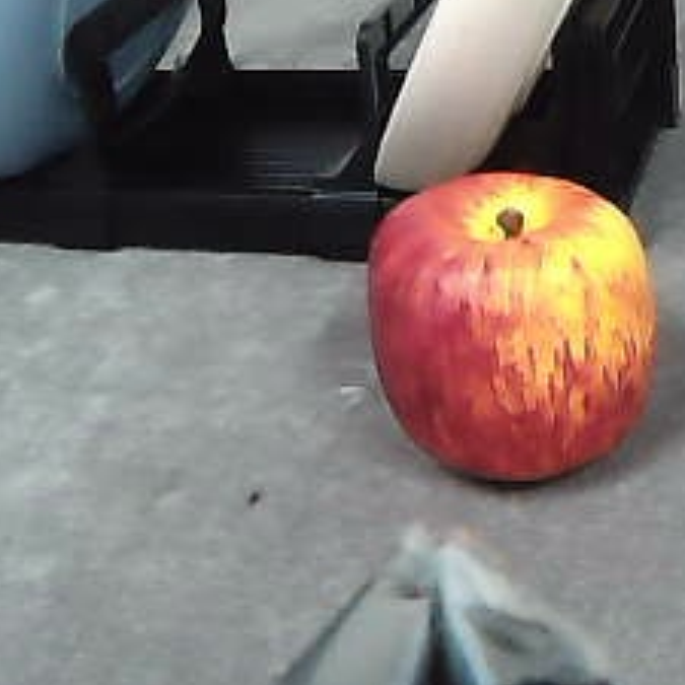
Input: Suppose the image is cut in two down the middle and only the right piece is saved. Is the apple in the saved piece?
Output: Yes
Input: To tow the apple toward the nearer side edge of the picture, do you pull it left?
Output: No
